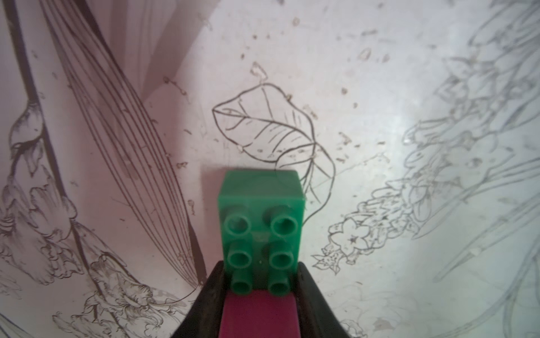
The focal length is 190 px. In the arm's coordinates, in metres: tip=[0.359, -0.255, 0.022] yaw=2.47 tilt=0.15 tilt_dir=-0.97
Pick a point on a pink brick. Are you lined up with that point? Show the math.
Pink brick: pixel (259, 313)
Going straight down, the gripper lands at: (261, 272)
Offset right in the picture ≈ 0.001 m
Offset up in the picture ≈ -0.003 m
Picture right, in the arm's axes = (cos(yaw), sin(yaw)) = (cos(2.47), sin(2.47)) = (-0.783, 0.622)
Picture up, in the arm's axes = (-sin(yaw), cos(yaw)) = (-0.622, -0.783)
Move = offset right × picture right + offset up × picture up = 0.001 × (-0.783, 0.622) + (-0.003) × (-0.622, -0.783) = (0.001, 0.003) m
New position = tip + move = (0.359, -0.255) + (0.001, 0.003) = (0.360, -0.252) m
Length of the move = √(0.001² + 0.003²) = 0.003 m
Lined up (within 0.02 m)? 0.003 < 0.02, so yes
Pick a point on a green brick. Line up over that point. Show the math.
Green brick: pixel (261, 222)
Going straight down, the gripper lands at: (261, 272)
Offset right in the picture ≈ 0.000 m
Offset up in the picture ≈ 0.035 m
Picture right, in the arm's axes = (cos(yaw), sin(yaw)) = (cos(2.47), sin(2.47)) = (-0.783, 0.622)
Picture up, in the arm's axes = (-sin(yaw), cos(yaw)) = (-0.622, -0.783)
Move = offset right × picture right + offset up × picture up = 0.000 × (-0.783, 0.622) + 0.035 × (-0.622, -0.783) = (-0.022, -0.027) m
New position = tip + move = (0.359, -0.255) + (-0.022, -0.027) = (0.337, -0.282) m
Length of the move = √((-0.022)² + (-0.027)²) = 0.035 m
Already lined up (within 0.02 m)? 0.035 ≥ 0.02, so no
